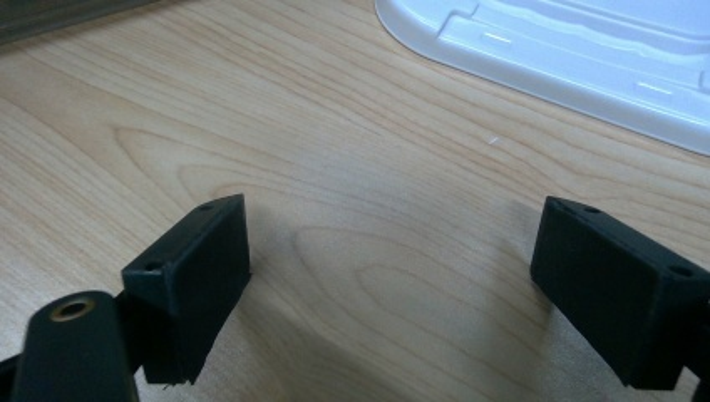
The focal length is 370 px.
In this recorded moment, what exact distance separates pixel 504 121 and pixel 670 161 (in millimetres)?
53

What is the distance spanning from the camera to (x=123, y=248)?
0.105 metres

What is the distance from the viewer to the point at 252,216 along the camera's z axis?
0.359 feet

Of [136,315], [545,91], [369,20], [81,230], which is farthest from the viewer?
[369,20]

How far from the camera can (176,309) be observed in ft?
0.200

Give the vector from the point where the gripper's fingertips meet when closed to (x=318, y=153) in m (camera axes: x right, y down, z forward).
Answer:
(-0.020, -0.022, 0.008)

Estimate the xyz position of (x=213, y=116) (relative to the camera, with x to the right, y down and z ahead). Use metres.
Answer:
(-0.050, -0.030, 0.128)

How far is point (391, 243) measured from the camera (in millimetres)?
105

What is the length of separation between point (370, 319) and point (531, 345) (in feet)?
0.135

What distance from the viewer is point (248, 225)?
0.354 feet

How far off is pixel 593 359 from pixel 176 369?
0.312 feet

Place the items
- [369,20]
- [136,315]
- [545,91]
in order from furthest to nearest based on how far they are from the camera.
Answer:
[369,20] → [545,91] → [136,315]

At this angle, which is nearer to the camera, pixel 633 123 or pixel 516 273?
pixel 516 273

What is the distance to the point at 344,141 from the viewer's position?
12.2 centimetres

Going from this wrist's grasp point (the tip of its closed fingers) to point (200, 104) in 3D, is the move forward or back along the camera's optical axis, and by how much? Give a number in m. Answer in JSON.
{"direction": "forward", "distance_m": 0.018}

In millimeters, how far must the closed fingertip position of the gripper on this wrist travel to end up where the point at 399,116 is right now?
39

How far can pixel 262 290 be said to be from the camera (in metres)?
0.099

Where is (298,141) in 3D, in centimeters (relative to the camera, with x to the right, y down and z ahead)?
(-1.9, -2.0, 12.2)

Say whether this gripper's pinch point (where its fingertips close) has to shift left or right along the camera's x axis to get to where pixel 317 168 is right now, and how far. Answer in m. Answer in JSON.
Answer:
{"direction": "left", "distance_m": 0.021}

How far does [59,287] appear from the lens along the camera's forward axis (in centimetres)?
10.0

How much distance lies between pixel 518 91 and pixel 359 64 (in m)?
0.060

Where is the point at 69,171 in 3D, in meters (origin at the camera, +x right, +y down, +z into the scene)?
(-0.092, -0.009, 0.117)

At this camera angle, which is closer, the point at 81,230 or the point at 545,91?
the point at 81,230

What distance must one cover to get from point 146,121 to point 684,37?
196 mm

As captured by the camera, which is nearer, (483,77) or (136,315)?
(136,315)

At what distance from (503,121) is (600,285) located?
0.238 feet

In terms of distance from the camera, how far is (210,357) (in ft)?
0.299
